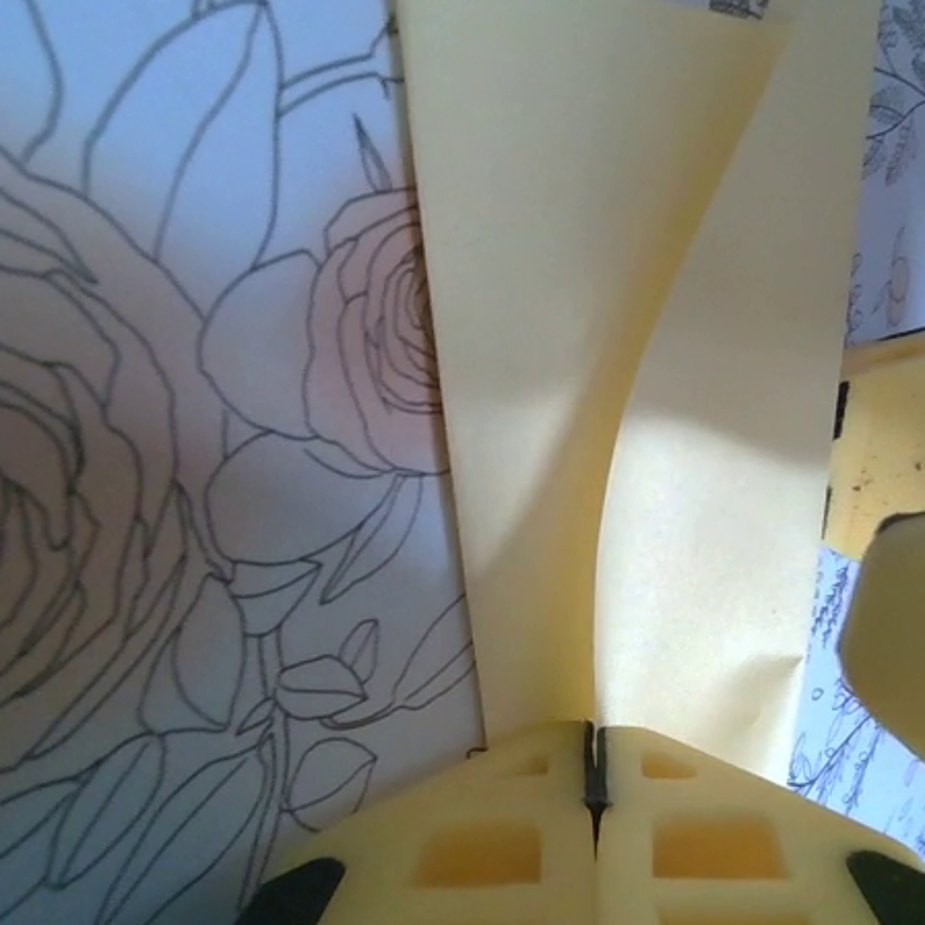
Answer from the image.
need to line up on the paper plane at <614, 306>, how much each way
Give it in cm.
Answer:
Right 0 cm, then up 5 cm.
